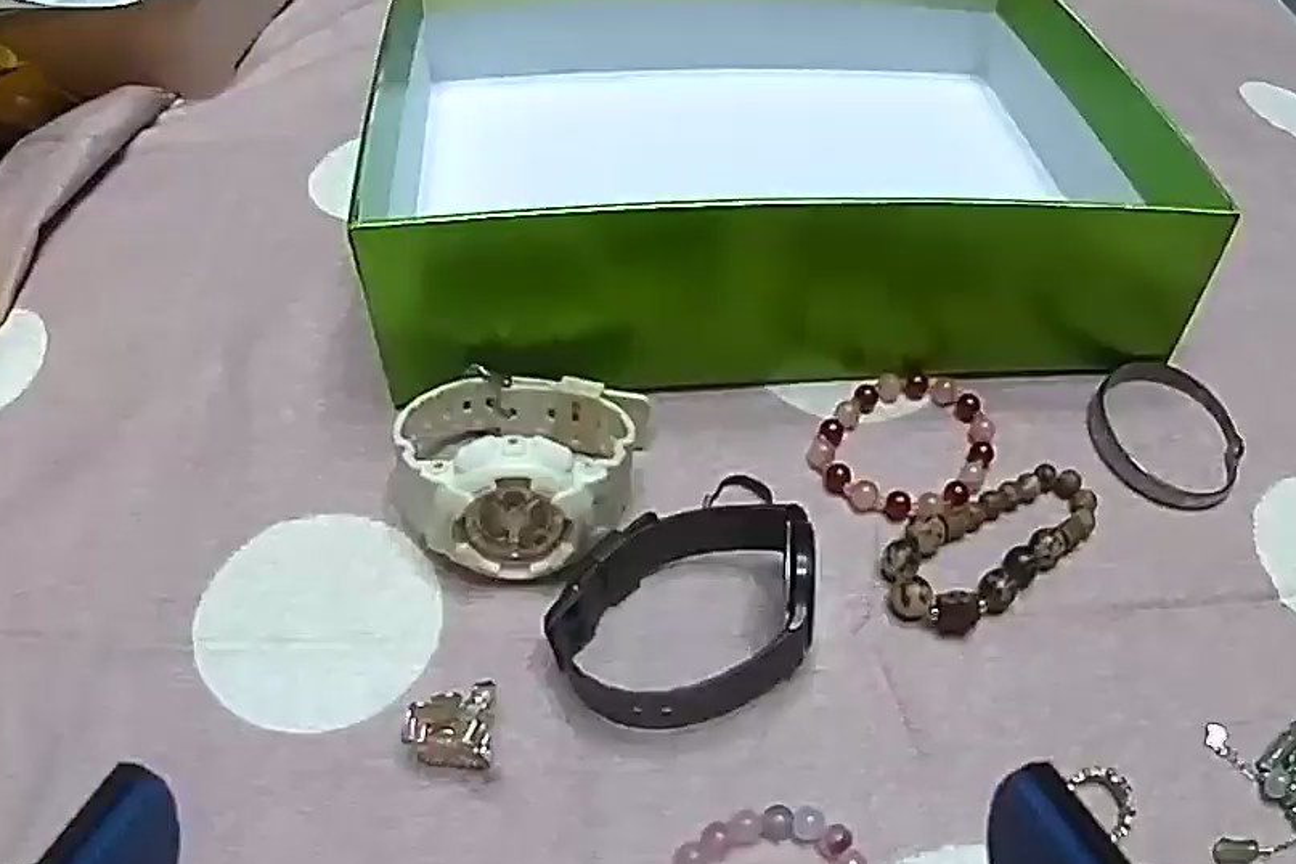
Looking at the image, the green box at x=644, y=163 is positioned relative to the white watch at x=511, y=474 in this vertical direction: up.
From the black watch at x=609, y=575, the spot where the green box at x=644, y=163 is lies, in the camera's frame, 19 mm right, 154 mm up and 127 mm forward.
